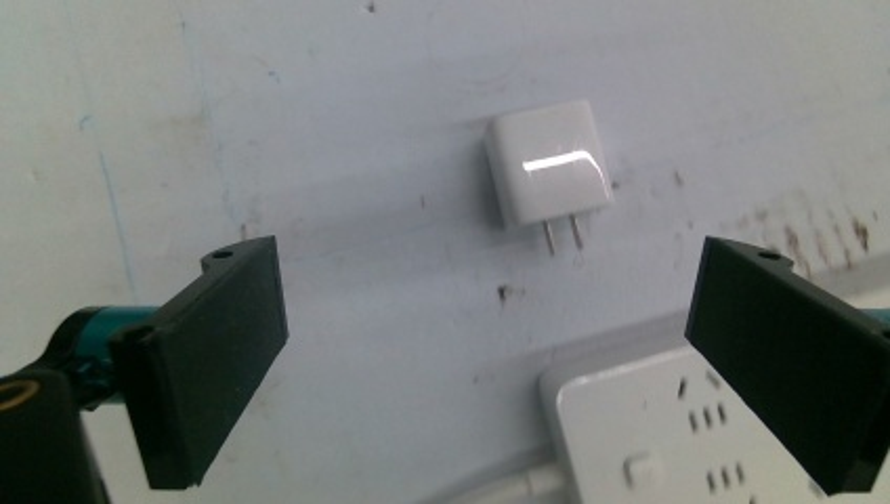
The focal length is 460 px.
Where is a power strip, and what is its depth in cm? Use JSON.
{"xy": [662, 439], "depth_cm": 18.6}
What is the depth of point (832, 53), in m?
0.231
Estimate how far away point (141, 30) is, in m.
0.224
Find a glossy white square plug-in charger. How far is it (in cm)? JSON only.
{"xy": [542, 143], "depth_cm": 19.5}
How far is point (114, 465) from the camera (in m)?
0.207
